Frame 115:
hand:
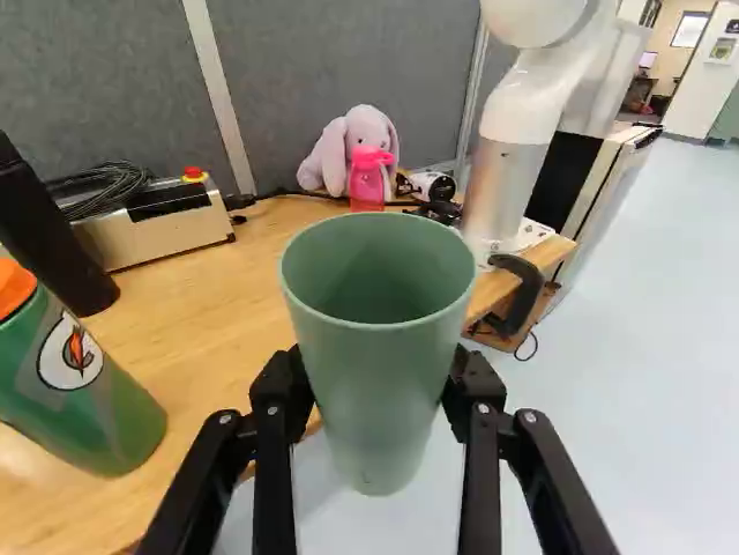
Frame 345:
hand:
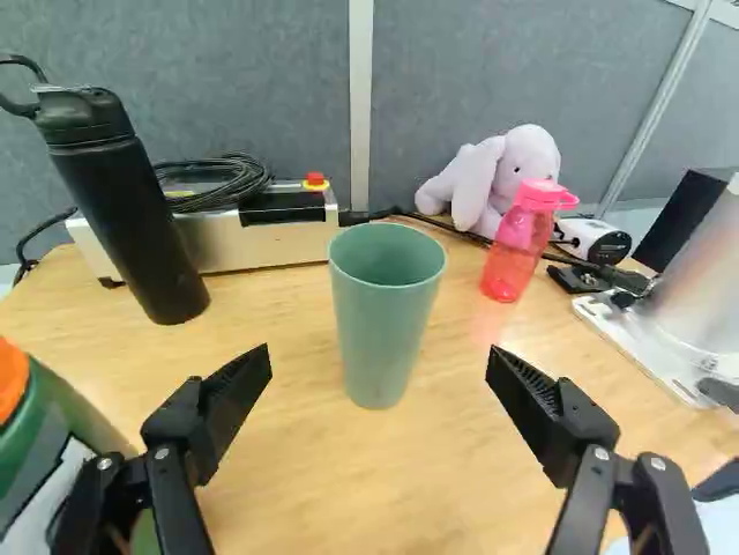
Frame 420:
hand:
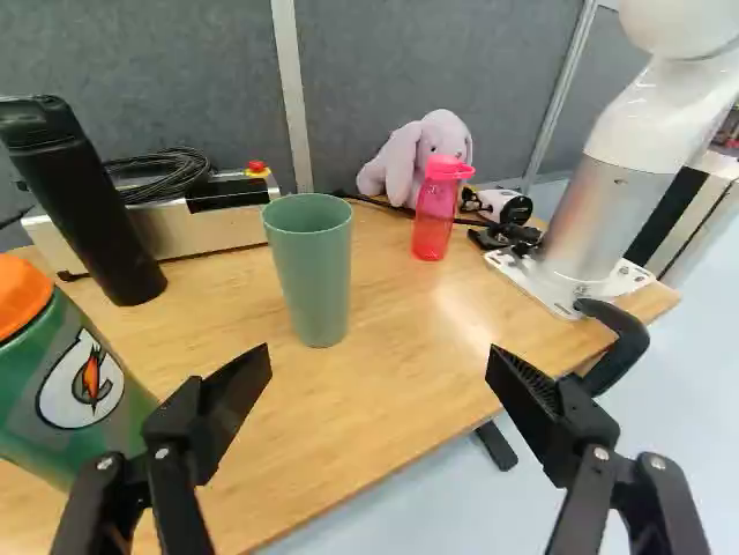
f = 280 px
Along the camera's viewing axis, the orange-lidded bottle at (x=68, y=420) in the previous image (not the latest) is 0.098m out.
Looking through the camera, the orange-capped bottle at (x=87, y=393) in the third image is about 0.150m away.
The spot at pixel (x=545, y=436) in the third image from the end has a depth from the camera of 0.109m.
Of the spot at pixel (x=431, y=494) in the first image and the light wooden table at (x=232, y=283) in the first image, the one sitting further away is the spot at pixel (x=431, y=494) in the first image.
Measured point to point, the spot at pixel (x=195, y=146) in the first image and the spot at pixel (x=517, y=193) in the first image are 0.683m apart.
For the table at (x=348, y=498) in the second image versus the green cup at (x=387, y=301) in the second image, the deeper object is the table.
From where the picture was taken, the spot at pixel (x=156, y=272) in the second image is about 0.307m away.
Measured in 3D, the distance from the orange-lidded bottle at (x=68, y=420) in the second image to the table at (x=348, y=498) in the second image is 0.193m.
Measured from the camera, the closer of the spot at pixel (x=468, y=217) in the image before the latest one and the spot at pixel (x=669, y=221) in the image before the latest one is the spot at pixel (x=468, y=217) in the image before the latest one.
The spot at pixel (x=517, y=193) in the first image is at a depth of 0.477m.
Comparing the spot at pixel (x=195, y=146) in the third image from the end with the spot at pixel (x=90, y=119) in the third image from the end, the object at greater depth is the spot at pixel (x=195, y=146) in the third image from the end.
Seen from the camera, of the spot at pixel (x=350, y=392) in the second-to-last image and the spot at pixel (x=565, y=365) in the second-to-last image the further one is the spot at pixel (x=565, y=365) in the second-to-last image.
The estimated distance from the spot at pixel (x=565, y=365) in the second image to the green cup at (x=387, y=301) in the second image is 0.285m.
